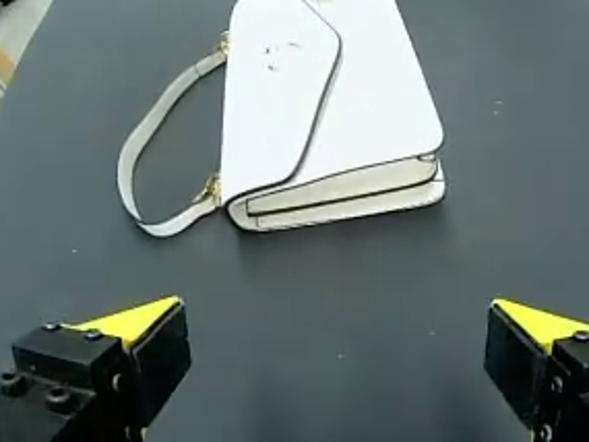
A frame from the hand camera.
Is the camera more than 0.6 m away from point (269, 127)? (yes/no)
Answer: no
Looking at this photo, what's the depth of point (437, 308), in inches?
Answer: It's 9.4 in away.
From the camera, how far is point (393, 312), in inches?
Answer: About 9.6 in.
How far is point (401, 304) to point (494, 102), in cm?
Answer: 16.5 cm or so.
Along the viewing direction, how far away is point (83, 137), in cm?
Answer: Roughly 38.0 cm from the viewpoint.
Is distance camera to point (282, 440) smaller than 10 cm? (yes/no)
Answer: no
